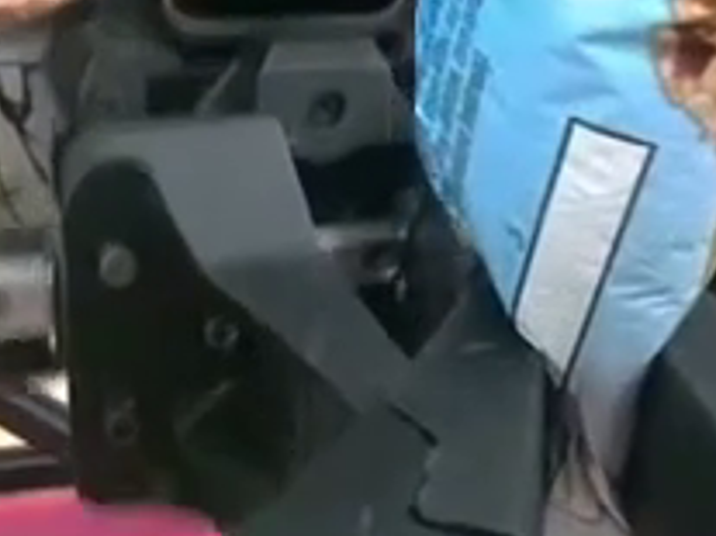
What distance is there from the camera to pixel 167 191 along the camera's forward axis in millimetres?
155

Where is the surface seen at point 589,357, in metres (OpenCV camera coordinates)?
(0.018, 0.007, 0.087)

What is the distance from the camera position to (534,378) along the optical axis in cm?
7.9

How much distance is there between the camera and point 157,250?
0.521ft

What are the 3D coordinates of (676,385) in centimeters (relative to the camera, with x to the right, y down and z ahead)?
(2.3, 0.8, 8.0)

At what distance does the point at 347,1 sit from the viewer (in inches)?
7.36

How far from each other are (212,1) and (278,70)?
0.015 metres

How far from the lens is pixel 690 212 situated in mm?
79

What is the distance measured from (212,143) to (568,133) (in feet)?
0.290

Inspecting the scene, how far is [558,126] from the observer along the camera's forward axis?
0.261ft

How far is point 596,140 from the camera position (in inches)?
3.10

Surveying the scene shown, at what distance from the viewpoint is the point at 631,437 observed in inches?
3.59

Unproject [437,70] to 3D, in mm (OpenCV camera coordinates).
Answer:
(7, -16, 91)

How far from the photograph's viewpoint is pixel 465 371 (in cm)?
8.1

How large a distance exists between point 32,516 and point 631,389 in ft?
1.931
